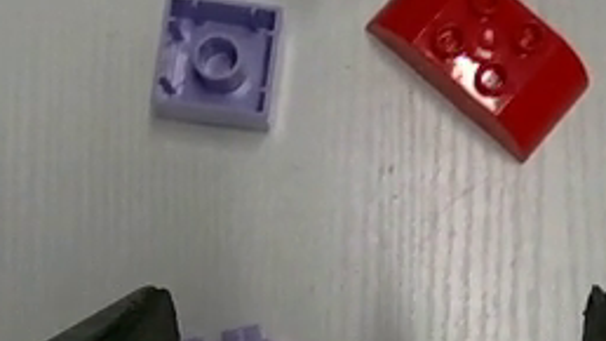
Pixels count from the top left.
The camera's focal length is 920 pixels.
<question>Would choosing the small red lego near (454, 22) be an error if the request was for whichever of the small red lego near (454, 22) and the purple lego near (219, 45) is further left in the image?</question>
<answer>yes</answer>
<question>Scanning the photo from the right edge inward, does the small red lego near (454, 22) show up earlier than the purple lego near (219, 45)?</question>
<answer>yes</answer>
